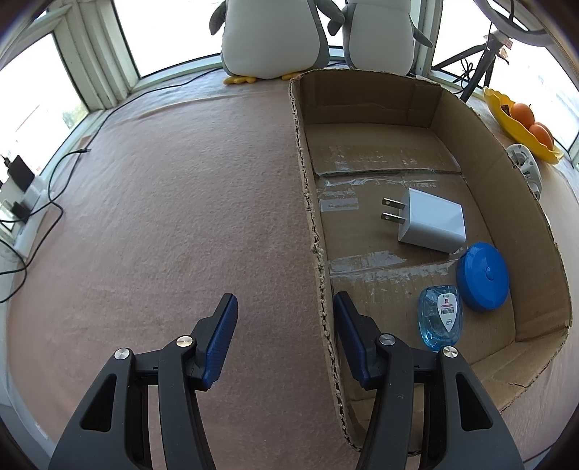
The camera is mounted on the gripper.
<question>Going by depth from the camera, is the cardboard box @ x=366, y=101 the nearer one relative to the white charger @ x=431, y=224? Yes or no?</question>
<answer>no</answer>
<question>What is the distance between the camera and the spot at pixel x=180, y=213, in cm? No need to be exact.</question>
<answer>Roughly 17 cm from the viewpoint.</answer>
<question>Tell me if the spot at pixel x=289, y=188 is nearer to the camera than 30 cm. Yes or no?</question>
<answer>yes</answer>
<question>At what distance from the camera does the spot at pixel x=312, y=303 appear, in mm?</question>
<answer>It's about 131 mm away.</answer>
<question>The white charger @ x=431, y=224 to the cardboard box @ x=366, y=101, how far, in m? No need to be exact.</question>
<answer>That's roughly 0.15 m.</answer>
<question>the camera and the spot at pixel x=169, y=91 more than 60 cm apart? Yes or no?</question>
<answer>no</answer>
